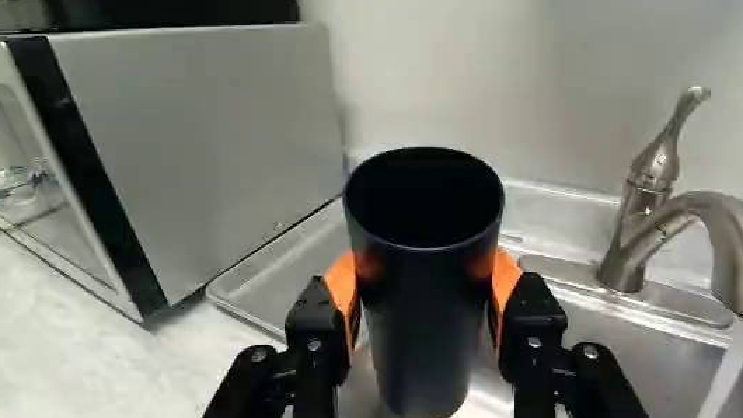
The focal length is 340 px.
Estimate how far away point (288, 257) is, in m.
0.520
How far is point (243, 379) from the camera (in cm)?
11.1
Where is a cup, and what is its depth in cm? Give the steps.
Position in the image: (425, 208)
Edges: (393, 412), (431, 148)
Size in pixels = sqrt((431 - 393)^2 + (412 - 148)^2) = 267 px
True size ≈ 15.4 cm
Distance from the camera = focal length * true size / size in pixels = 340 * 15.4 / 267 = 19.6 cm
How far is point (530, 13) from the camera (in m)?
0.460
